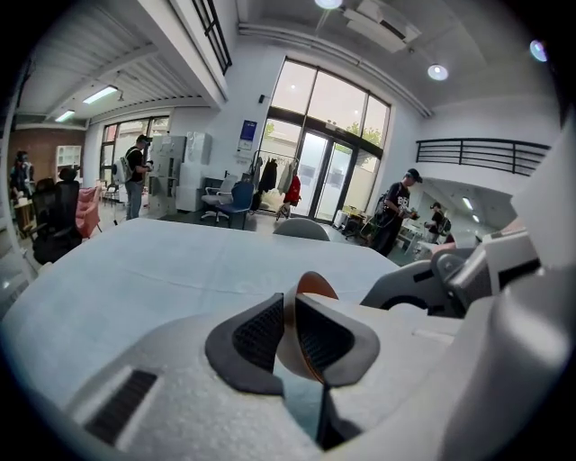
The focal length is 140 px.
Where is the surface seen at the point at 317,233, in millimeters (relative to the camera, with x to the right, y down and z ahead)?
(143, 37, 656)

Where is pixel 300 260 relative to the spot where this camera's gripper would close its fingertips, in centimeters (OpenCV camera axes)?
(3.0, 5.5, 30.7)

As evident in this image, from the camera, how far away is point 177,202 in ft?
8.108

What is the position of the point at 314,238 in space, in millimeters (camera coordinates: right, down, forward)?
(129, 58, 650)

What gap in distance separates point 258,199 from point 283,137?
69.01 inches

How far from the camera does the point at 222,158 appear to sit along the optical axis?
2780 mm

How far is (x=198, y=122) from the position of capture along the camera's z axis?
2397 mm

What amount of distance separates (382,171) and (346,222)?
2167 mm

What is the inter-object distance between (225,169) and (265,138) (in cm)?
126.2

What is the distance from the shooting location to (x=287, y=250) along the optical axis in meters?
0.459

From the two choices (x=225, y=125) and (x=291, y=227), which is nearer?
(x=291, y=227)

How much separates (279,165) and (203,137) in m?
1.827

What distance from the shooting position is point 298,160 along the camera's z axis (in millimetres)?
3209

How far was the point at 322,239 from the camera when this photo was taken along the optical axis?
0.662 meters

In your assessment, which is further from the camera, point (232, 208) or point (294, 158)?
point (294, 158)

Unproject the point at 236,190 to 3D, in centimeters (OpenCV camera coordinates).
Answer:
(-86.0, -59.3, 212.5)

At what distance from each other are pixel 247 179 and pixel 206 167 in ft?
3.254

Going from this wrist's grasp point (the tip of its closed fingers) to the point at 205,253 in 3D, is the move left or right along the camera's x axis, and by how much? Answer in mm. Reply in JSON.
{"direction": "left", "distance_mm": 236}

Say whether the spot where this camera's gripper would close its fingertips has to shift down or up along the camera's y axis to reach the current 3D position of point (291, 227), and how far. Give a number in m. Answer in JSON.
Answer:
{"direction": "up", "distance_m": 0.048}

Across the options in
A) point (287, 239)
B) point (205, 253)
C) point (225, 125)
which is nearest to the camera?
point (205, 253)

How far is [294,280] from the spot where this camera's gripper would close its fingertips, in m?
0.230

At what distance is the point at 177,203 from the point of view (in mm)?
2478

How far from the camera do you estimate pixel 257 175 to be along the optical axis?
2.877 meters

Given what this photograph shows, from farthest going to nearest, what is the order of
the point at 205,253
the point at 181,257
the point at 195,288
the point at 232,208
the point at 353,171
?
the point at 353,171 → the point at 232,208 → the point at 205,253 → the point at 181,257 → the point at 195,288

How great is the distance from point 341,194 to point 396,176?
200.1 cm

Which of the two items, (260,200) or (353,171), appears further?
(353,171)

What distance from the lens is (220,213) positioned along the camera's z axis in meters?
2.534
